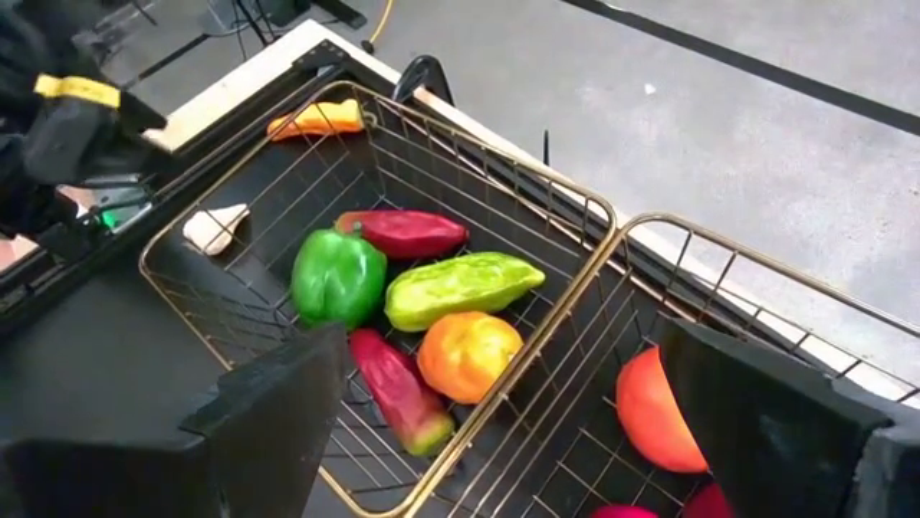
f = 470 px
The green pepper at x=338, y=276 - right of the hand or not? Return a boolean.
False
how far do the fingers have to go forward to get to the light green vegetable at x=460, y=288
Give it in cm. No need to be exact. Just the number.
24
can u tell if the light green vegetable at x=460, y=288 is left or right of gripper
left
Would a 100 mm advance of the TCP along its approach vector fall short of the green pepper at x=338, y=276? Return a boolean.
True
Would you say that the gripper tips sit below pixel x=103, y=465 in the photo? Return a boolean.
False
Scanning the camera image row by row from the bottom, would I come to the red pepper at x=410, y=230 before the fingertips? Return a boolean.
False
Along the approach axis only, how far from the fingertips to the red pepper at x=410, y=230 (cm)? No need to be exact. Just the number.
31
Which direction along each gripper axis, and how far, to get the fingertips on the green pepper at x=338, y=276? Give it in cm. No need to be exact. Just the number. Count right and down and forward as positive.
(-12, 9, 25)
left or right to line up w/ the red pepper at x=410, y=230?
left
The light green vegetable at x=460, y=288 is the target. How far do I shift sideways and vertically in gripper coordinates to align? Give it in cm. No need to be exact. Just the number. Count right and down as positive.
(-2, 9)
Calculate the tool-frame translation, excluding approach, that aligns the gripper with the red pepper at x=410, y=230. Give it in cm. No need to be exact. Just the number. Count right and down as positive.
(-6, 7)
